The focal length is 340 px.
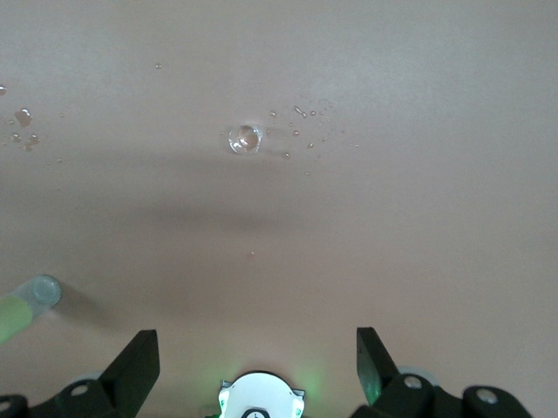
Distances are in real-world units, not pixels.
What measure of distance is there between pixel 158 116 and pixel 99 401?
574 millimetres

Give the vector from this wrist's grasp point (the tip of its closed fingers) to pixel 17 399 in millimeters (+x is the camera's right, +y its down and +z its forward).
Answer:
(-66, -4, -65)

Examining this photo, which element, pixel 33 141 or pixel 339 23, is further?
pixel 33 141

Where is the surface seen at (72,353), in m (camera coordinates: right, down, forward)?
(-0.475, 0.326, 0.763)

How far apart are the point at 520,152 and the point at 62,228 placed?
87.4 cm

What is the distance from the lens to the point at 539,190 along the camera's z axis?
0.596 m

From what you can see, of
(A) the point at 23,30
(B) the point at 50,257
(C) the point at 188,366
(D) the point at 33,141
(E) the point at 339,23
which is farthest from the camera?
(C) the point at 188,366

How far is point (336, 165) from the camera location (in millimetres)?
605

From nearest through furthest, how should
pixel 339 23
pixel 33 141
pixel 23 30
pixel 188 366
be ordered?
pixel 339 23, pixel 23 30, pixel 33 141, pixel 188 366

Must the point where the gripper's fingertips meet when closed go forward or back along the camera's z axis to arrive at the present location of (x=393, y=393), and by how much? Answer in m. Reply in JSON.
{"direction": "back", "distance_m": 0.063}

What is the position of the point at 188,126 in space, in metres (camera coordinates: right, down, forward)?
(-0.165, -0.150, 0.601)

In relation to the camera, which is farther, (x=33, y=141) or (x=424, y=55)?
(x=33, y=141)

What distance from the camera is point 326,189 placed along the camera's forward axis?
61.8 cm

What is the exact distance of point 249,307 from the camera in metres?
0.699

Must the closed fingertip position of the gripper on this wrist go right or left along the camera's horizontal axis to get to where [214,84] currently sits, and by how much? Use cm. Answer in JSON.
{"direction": "left", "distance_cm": 10.3}

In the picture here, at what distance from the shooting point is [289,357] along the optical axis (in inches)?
28.64

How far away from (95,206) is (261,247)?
33.4 cm

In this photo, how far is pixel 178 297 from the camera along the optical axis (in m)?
0.703

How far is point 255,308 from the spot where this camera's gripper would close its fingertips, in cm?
55.6

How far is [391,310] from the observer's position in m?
0.681

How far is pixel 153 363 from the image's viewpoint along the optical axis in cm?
14.7

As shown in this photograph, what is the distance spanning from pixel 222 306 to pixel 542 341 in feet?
2.149

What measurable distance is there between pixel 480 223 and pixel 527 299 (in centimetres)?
19.1

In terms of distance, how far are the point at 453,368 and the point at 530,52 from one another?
616mm

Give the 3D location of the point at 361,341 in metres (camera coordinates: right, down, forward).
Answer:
(0.033, 0.055, 0.139)

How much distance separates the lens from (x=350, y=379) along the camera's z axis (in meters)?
0.734
